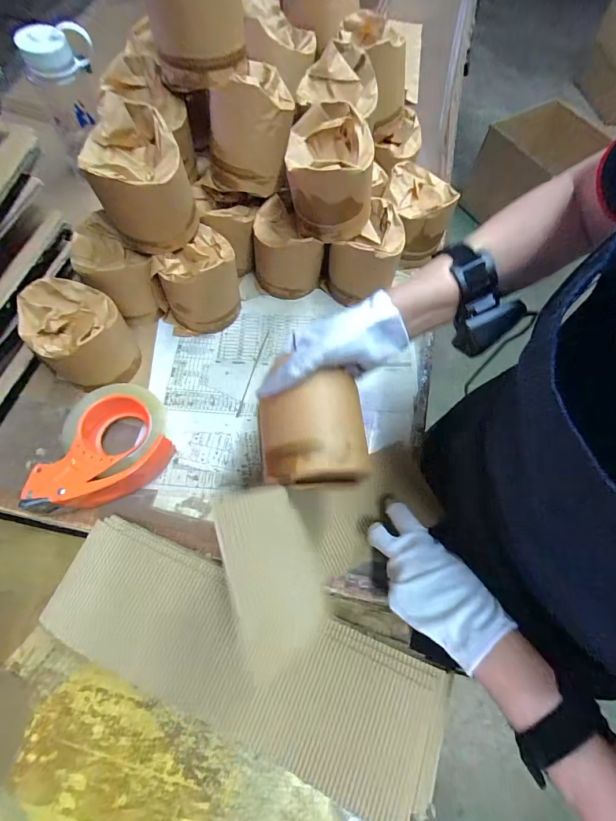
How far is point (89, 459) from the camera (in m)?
0.400
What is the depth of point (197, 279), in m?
0.460
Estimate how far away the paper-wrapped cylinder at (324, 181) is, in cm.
47.0
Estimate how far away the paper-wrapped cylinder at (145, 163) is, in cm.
43.5
